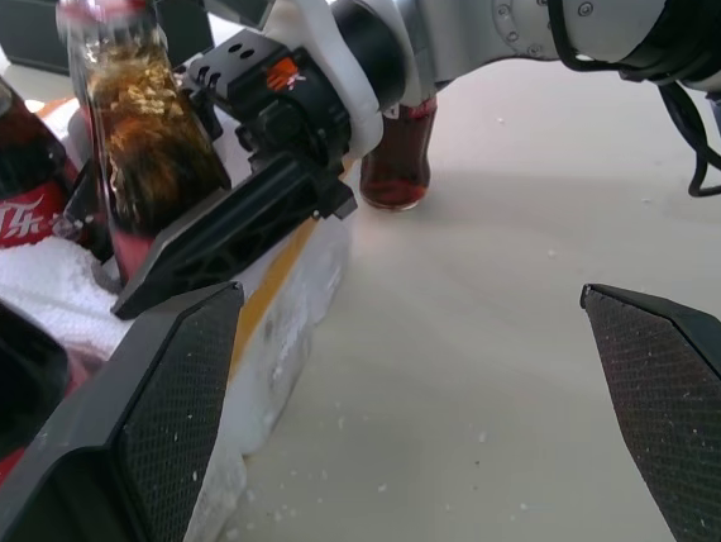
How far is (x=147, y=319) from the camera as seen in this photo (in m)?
0.08

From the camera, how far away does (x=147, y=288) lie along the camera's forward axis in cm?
15.2

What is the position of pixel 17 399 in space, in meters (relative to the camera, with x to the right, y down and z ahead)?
(-0.088, 0.033, 0.129)

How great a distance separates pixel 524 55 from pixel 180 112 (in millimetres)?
137

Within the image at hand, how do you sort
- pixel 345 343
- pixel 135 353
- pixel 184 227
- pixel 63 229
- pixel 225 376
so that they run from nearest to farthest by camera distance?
pixel 135 353
pixel 225 376
pixel 184 227
pixel 63 229
pixel 345 343

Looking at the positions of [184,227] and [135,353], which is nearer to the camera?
[135,353]

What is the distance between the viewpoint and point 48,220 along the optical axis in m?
0.21

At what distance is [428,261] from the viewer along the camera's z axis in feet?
1.09

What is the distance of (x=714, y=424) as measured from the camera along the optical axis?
0.211ft

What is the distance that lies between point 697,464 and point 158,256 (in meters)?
0.14

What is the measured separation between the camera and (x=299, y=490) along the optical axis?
22.8 centimetres

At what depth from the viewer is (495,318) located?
296 mm

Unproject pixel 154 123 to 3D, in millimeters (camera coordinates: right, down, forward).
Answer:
(-65, -47, 158)

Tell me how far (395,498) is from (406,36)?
0.19 metres

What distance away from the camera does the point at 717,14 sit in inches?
7.10

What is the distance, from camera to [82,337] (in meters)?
0.17

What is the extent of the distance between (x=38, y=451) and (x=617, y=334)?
0.09 metres

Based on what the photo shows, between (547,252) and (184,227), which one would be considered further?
(547,252)

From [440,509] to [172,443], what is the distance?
7.12 inches

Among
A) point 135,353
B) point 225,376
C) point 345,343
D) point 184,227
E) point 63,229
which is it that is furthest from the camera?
point 345,343

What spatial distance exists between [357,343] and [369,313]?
0.02m

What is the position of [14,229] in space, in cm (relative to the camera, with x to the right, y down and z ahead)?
(-14.0, -1.7, 20.2)

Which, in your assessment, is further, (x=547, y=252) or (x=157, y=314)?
(x=547, y=252)
